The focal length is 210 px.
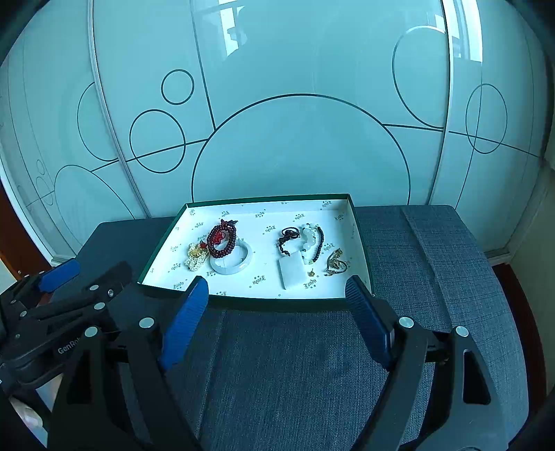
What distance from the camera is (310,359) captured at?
204mm

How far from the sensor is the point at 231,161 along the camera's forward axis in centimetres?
40.2

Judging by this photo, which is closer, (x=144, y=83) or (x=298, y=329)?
(x=298, y=329)

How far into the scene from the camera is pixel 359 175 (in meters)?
0.40

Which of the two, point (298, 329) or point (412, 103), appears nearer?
point (298, 329)

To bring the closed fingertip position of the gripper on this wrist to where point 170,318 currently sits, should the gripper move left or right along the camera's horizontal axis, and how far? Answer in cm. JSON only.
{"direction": "left", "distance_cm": 4.5}

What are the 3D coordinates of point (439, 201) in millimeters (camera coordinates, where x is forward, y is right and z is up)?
(421, 408, 58)

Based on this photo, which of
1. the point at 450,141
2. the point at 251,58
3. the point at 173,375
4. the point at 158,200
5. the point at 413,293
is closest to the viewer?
the point at 173,375

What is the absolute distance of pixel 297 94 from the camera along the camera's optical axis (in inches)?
12.28

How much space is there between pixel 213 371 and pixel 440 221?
46.0 cm

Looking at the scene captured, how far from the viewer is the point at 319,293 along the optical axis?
0.27 meters

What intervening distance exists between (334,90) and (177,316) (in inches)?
14.65

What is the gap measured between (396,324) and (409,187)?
43.5cm

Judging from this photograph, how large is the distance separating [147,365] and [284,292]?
0.24 m

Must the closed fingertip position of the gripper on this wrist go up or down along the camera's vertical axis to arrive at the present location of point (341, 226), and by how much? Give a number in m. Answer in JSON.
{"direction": "up", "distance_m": 0.033}

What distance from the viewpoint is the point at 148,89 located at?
298 mm

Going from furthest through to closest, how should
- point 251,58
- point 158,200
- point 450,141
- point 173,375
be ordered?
point 158,200 > point 450,141 > point 251,58 > point 173,375

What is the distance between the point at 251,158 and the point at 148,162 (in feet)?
0.80

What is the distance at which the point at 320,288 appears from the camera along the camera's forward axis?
0.28 m

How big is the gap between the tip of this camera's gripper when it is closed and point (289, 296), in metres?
0.15

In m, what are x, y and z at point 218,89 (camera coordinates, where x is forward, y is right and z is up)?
(0.310, -0.103, 0.235)

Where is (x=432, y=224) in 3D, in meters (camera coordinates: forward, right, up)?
(0.334, 0.300, 0.000)

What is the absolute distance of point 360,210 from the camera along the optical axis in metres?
0.39

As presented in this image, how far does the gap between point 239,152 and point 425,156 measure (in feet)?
1.27

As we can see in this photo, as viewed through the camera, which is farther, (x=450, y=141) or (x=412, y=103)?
(x=450, y=141)

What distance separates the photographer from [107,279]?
0.358 feet

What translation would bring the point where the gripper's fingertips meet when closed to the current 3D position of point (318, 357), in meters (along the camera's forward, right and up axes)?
(0.075, 0.045, -0.114)
